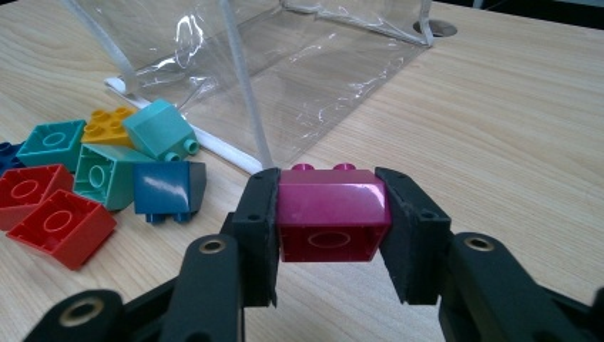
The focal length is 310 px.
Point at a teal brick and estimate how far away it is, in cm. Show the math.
Location: (160, 131)
Endpoints: (138, 149), (184, 121)
Size in pixels = √((184 - 138)² + (149 - 121)²) = 54 px
Physical size ≈ 3.5 cm
Depth = focal length · physical size / size in pixels = 310 · 3.5 / 54 = 20.1 cm
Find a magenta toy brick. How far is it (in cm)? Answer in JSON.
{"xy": [332, 201], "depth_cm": 8.5}
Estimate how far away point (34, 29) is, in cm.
38.2
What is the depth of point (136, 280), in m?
0.158
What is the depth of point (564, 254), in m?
0.161
